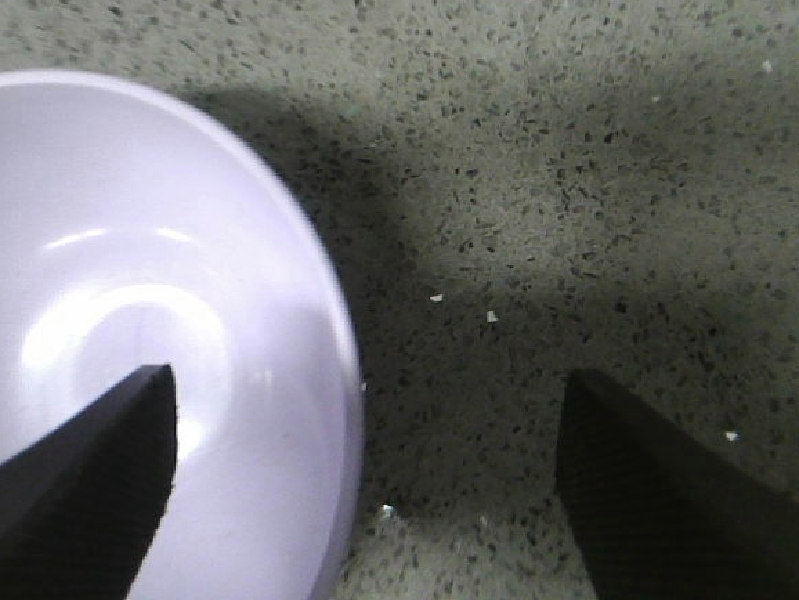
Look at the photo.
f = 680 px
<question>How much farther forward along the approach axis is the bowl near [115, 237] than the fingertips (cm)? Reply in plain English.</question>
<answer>In the pointing direction, the distance still to close between the jaws and the bowl near [115, 237] is 6.2 centimeters.</answer>
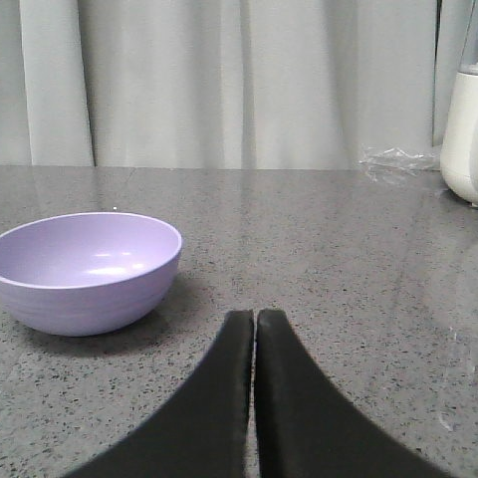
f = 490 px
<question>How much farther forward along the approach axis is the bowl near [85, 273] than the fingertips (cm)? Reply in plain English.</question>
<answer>In the pointing direction, the distance still to close between the jaws and the bowl near [85, 273] is 25.6 centimeters.</answer>
